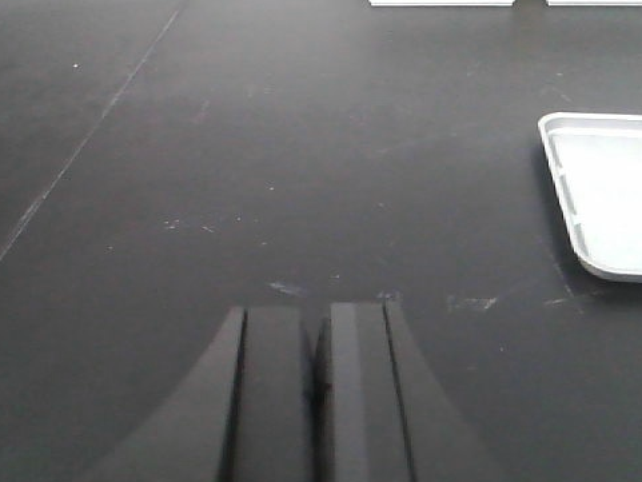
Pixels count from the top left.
Input: Would you say the point at (466,219) or the point at (470,381) is farther from the camera?
Output: The point at (466,219).
Input: Which is more close to camera, the point at (375,195) or the point at (363,40)?
Output: The point at (375,195).
Input: Could you estimate how far the point at (443,74) is from the camera? A rough figure will do.
Output: 496 mm.
Input: Is the point at (394,3) in front of the point at (633,227), as seen from the camera? (Y/N)
Output: N.
Input: Compute the norm of the vector from the point at (375,195) to the point at (363,40). A rough figure will do.
Output: 225 mm.
